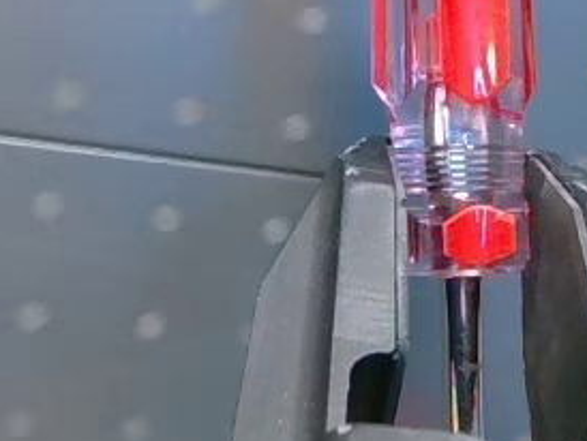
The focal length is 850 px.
Going straight from the screwdriver at [450, 1] to point [193, 24] covers 5.5 cm.
Point [470, 3] lies at roughly 16.6 cm from the camera.
Looking through the camera, the screwdriver at [450, 1] is about 16.7 cm away.
Between point [461, 105] and point [138, 320], the lens is nearest to point [461, 105].
Relative to the camera, point [367, 101] sits at a depth of 18.9 cm.
The distance from the camera to point [236, 161] is 18.8 cm.
